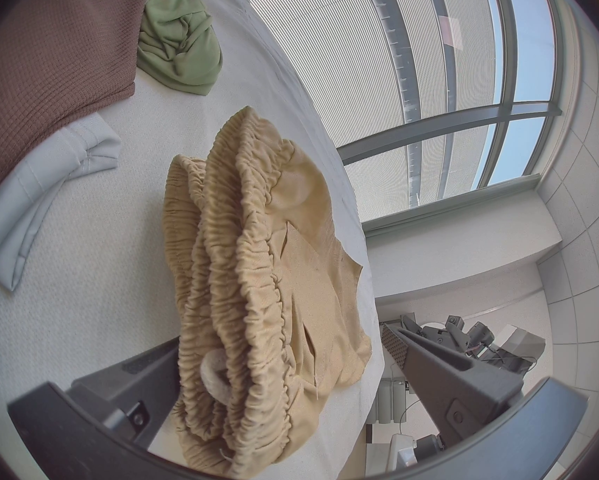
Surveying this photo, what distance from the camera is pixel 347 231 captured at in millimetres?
616

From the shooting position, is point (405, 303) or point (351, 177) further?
point (405, 303)

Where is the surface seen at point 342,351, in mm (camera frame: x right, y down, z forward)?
(64, 163, 237)

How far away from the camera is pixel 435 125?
1.03 metres

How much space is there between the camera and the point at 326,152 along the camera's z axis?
2.303ft

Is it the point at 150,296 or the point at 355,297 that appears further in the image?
the point at 355,297

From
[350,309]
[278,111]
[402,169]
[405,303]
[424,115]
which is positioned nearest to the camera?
[278,111]

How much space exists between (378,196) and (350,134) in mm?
721

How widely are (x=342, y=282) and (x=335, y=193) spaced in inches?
13.22

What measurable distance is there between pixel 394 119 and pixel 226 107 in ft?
4.81

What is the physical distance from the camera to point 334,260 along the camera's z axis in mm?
306

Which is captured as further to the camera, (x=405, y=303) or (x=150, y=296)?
(x=405, y=303)

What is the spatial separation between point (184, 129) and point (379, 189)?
1800 mm

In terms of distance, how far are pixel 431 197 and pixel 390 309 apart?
1489 millimetres

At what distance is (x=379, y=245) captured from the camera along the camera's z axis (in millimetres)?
1992

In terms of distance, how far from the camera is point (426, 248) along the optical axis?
173.5 centimetres

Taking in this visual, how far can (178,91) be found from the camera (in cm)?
10.4

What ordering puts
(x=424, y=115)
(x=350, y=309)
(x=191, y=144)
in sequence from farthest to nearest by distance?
(x=424, y=115), (x=350, y=309), (x=191, y=144)

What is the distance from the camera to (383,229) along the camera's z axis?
6.440ft

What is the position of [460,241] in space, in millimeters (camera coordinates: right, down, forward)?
(1733, 18, 1562)

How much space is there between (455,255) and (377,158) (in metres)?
1.32

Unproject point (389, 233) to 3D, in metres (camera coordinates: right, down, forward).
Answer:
(1.041, -0.077, 1.975)

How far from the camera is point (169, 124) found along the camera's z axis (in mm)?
97
